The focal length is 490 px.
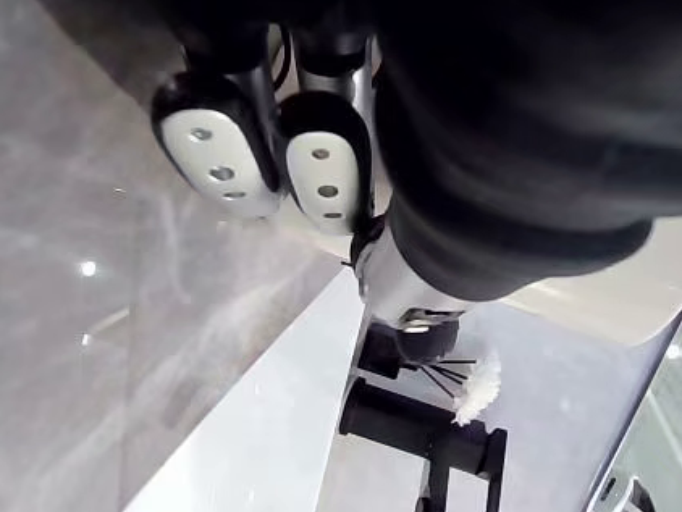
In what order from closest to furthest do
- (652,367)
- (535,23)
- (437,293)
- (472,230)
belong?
(535,23) < (472,230) < (437,293) < (652,367)

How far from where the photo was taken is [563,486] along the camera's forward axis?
1.784ft

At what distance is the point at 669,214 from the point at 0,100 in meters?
0.095

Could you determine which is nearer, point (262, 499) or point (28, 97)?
point (28, 97)

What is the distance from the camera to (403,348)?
0.137 meters

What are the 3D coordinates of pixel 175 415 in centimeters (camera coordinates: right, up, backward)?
(-5.1, -5.1, -16.5)

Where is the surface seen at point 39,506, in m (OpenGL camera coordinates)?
(-0.063, -0.054, -0.117)

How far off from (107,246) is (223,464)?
0.415 meters

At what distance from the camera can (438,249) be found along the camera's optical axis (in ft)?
0.254

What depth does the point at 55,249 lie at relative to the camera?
0.320 ft

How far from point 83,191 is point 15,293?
0.068ft

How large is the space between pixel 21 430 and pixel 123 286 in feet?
0.107

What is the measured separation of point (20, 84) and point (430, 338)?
3.90 inches

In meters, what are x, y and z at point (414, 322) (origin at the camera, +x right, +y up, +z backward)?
(0.019, -0.017, -0.122)

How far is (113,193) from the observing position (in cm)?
10.7

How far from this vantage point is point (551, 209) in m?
0.060

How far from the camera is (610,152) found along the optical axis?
0.166 feet

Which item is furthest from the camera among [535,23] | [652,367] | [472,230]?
[652,367]

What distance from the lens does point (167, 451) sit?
167mm

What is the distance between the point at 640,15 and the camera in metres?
0.039

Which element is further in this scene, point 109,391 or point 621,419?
point 621,419

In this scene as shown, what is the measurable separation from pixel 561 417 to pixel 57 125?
554 mm

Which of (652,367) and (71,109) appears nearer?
(71,109)
